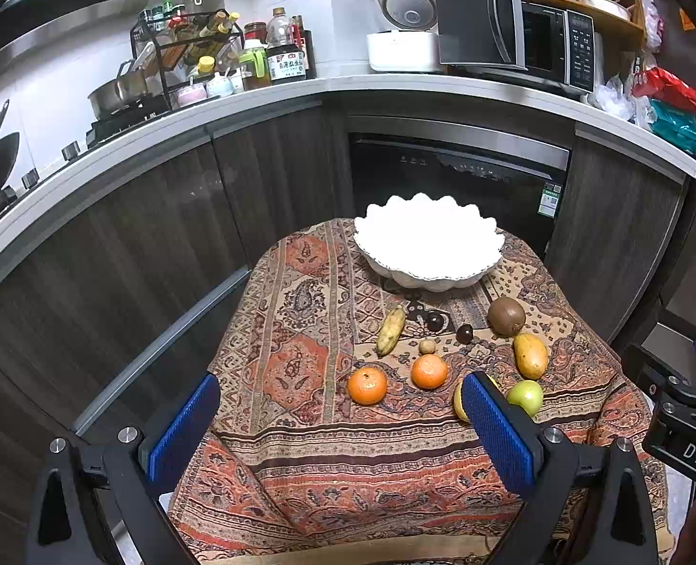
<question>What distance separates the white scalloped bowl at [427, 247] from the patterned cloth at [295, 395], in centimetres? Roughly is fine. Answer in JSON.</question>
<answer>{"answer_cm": 39}</answer>
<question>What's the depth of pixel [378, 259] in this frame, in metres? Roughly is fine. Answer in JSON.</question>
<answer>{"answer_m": 0.47}</answer>
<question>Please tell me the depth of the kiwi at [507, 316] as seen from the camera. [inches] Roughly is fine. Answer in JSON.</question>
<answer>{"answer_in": 15}</answer>
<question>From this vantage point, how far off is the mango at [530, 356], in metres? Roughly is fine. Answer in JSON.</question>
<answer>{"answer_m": 0.34}</answer>
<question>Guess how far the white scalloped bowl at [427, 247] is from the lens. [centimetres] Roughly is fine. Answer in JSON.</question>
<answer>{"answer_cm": 58}</answer>
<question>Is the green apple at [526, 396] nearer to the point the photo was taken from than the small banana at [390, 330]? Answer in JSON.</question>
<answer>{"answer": true}</answer>
